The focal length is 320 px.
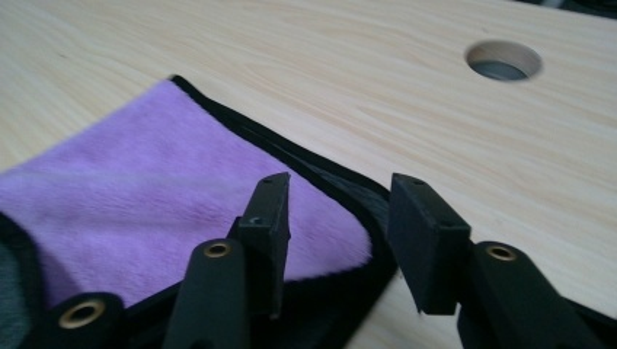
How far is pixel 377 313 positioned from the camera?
0.135 meters

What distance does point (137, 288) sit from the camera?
0.433 feet

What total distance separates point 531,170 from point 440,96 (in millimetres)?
72

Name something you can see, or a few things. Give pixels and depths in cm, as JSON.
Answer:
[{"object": "cloth", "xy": [168, 181], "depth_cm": 17.9}]

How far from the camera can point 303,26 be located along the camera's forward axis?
27.7cm

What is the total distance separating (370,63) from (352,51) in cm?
2.1

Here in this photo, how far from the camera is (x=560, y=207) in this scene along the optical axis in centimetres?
15.5

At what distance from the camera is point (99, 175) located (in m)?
0.184

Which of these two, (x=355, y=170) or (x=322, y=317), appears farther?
(x=355, y=170)

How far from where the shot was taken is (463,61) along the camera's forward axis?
228 mm

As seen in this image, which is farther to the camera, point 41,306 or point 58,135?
point 58,135

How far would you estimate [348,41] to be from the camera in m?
0.257

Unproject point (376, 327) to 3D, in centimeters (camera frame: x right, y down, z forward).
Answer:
(2.9, 6.5, 13.2)

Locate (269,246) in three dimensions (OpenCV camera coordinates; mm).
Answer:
(-9, 16, 71)

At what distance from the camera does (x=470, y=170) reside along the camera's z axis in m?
0.173

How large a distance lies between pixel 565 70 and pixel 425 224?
0.214m

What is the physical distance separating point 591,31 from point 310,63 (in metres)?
0.208

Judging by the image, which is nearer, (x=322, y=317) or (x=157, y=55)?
(x=322, y=317)
